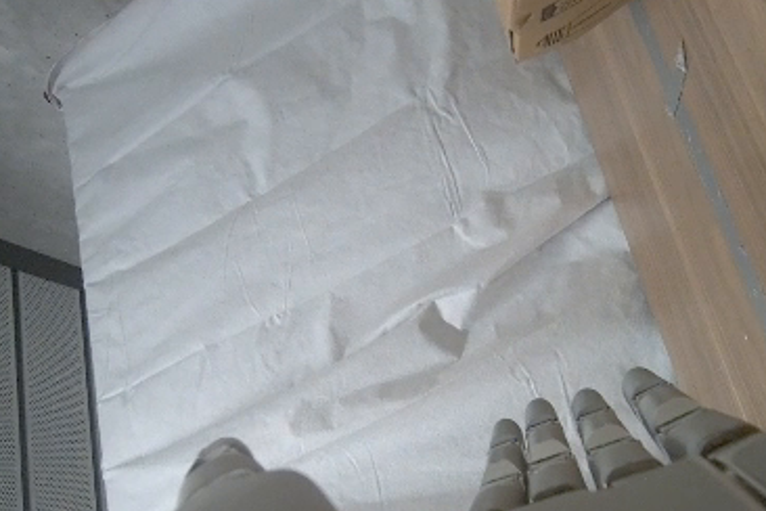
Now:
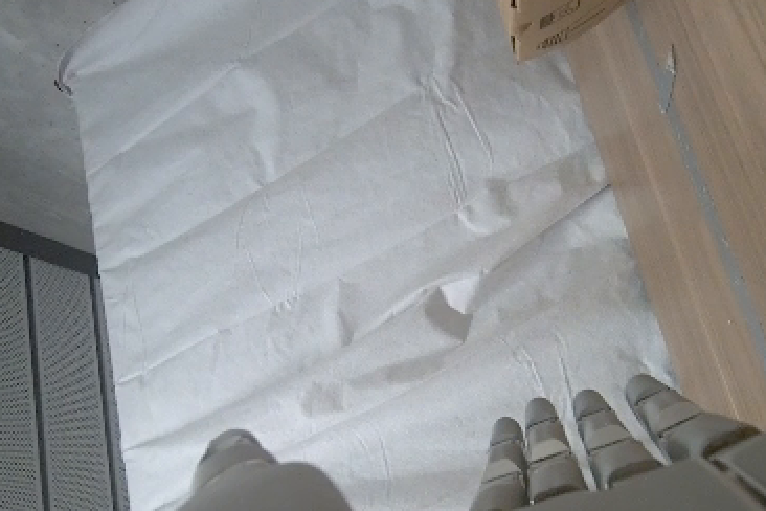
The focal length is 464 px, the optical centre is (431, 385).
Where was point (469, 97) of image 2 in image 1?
[465, 108]
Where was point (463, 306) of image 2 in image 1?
[459, 321]
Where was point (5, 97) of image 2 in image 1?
out of view
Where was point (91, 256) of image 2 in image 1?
[77, 269]
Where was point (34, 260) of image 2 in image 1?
[23, 275]
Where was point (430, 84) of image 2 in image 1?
[424, 95]
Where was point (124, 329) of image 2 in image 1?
[108, 344]
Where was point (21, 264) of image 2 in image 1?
[9, 279]
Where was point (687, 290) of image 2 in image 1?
[696, 303]
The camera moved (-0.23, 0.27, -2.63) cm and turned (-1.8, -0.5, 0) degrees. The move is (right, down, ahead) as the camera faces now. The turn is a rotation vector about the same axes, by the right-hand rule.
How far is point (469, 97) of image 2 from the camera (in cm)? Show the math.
Match in image 1: (465, 108)
Lens distortion: small, but non-square pixels can throw off triangulation
Depth by eye: about 65.2 cm
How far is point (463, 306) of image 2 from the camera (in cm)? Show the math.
Match in image 1: (459, 321)
Lens distortion: small
Corrected for the turn = (459, 321) rotated by (1.8, 0.5, 0) degrees = (463, 306)
Disparity in x = 463 - 463 = 0 px, too small to triangulate
Depth by eye: about 63.1 cm
